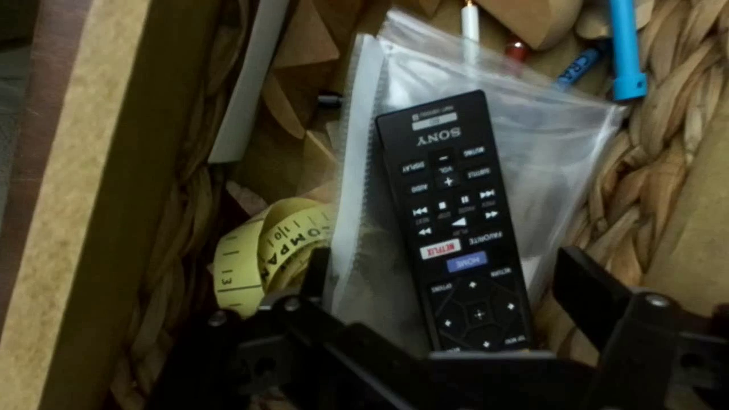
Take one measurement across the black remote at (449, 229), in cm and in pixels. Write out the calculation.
Physical size ≈ 4.2 cm
Edges: (405, 239), (510, 217)
Apparent size = √((510 - 405)² + (239 - 217)²) = 107 px
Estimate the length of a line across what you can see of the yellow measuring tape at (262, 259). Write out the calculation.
Physical size ≈ 5.1 cm
Edges: (215, 290), (332, 213)
Apparent size = √((332 - 215)² + (290 - 213)²) = 140 px
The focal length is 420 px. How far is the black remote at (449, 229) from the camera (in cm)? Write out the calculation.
Distance = focal length × physical size / apparent size = 420 × 4.2 / 107 = 16.5 cm
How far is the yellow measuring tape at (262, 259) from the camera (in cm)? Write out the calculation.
Distance = focal length × physical size / apparent size = 420 × 5.1 / 140 = 15.3 cm
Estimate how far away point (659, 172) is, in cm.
16.3
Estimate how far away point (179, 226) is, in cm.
14.7
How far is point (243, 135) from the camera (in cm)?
16.9
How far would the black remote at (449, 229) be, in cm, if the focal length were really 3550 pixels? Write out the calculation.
Distance = focal length × physical size / apparent size = 3550 × 4.2 / 107 = 139.3 cm
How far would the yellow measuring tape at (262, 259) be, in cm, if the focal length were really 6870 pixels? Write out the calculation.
Distance = focal length × physical size / apparent size = 6870 × 5.1 / 140 = 250.3 cm
